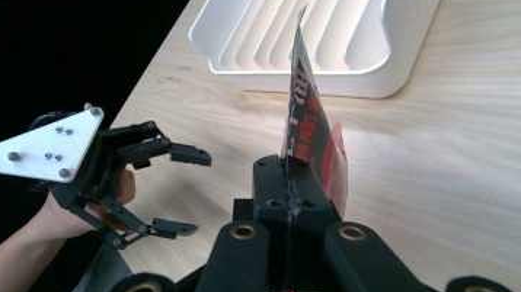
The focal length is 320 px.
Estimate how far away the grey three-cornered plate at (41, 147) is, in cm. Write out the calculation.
Real size ~ 3.7 cm
Opposite edges: (29, 131), (47, 180)
Size in the image = sqrt((47 - 29)**2 + (180 - 131)**2) = 52 px
Depth = focal length * real size / size in the image = 320 * 3.7 / 52 = 22.8 cm
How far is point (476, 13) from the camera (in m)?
0.26
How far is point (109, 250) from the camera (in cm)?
145.4
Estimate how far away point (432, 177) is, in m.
0.22
